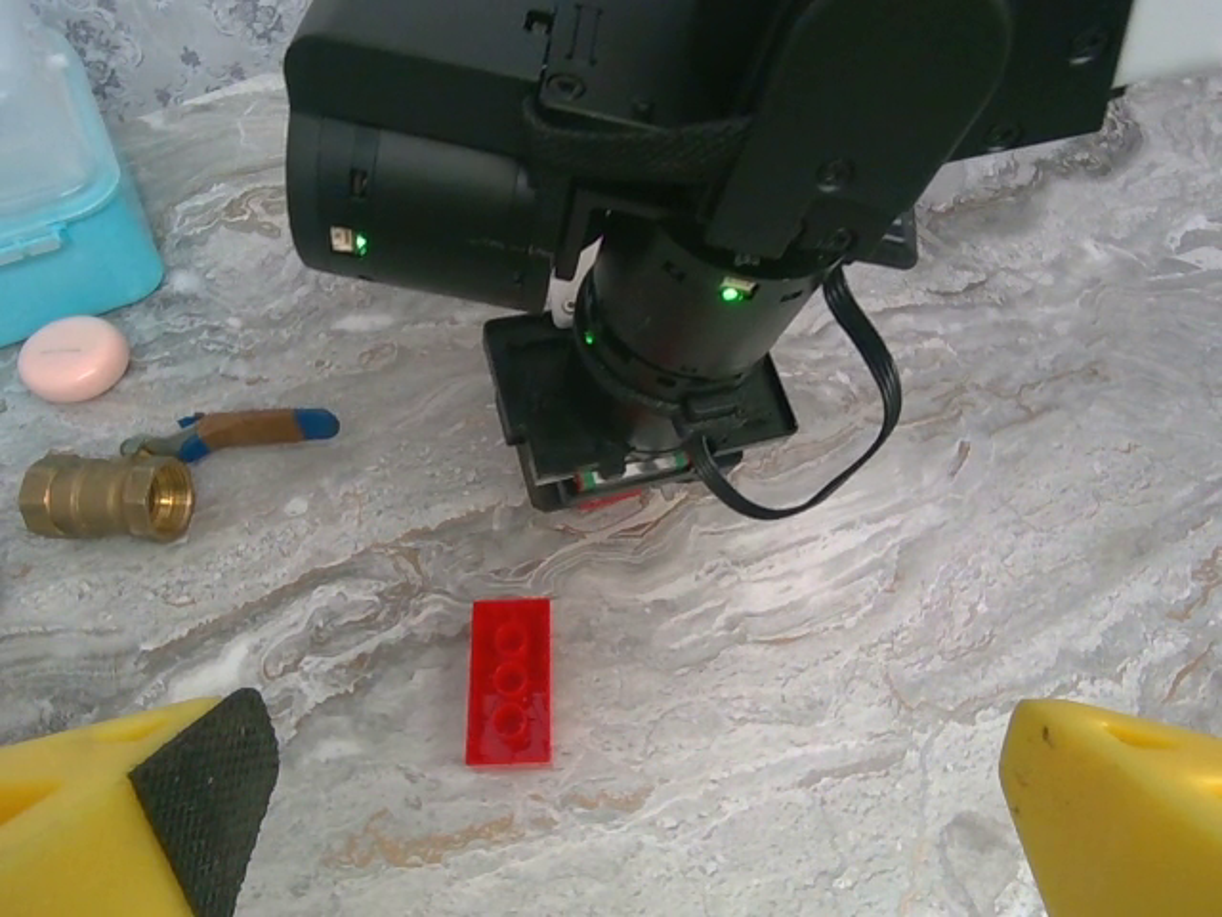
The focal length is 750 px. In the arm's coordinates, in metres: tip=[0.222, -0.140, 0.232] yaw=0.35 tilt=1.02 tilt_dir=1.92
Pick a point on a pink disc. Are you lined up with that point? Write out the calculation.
Pink disc: pixel (75, 356)
Spot straight below the gripper: (624, 874)
Gap right in the image ≈ -0.276 m
Gap up in the image ≈ 0.222 m
Image right, in the arm's axes = (cos(yaw), sin(yaw)) = (cos(0.35), sin(0.35)) = (0.939, 0.343)
Image up, in the arm's axes = (-sin(yaw), cos(yaw)) = (-0.343, 0.939)
Move = gap right × image right + gap up × image up = -0.276 × (0.939, 0.343) + 0.222 × (-0.343, 0.939) = (-0.335, 0.114) m
Target = tip + move = (0.222, -0.140) + (-0.335, 0.114) = (-0.113, -0.026) m
Distance to move = √((-0.335)² + 0.114²) = 0.354 m
Lined up (within 0.02 m)? 0.354 ≥ 0.02, so no
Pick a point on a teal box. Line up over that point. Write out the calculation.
Teal box: pixel (48, 191)
Spot straight below the gripper: (624, 874)
Gap right in the image ≈ -0.274 m
Gap up in the image ≈ 0.273 m
Image right, in the arm's axes = (cos(yaw), sin(yaw)) = (cos(0.35), sin(0.35)) = (0.939, 0.343)
Image up, in the arm's axes = (-sin(yaw), cos(yaw)) = (-0.343, 0.939)
Move = gap right × image right + gap up × image up = -0.274 × (0.939, 0.343) + 0.273 × (-0.343, 0.939) = (-0.351, 0.162) m
Target = tip + move = (0.222, -0.140) + (-0.351, 0.162) = (-0.129, 0.022) m
Distance to move = √((-0.351)² + 0.162²) = 0.387 m
Lined up before moving (within 0.02 m)? 0.387 ≥ 0.02, so no
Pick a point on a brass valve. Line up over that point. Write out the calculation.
Brass valve: pixel (105, 493)
Spot straight below the gripper: (624, 874)
Gap right in the image ≈ -0.222 m
Gap up in the image ≈ 0.138 m
Image right, in the arm's axes = (cos(yaw), sin(yaw)) = (cos(0.35), sin(0.35)) = (0.939, 0.343)
Image up, in the arm's axes = (-sin(yaw), cos(yaw)) = (-0.343, 0.939)
Move = gap right × image right + gap up × image up = -0.222 × (0.939, 0.343) + 0.138 × (-0.343, 0.939) = (-0.256, 0.053) m
Target = tip + move = (0.222, -0.140) + (-0.256, 0.053) = (-0.034, -0.087) m
Distance to move = √((-0.256)² + 0.053²) = 0.261 m
Lined up before moving (within 0.02 m)? 0.261 ≥ 0.02, so no
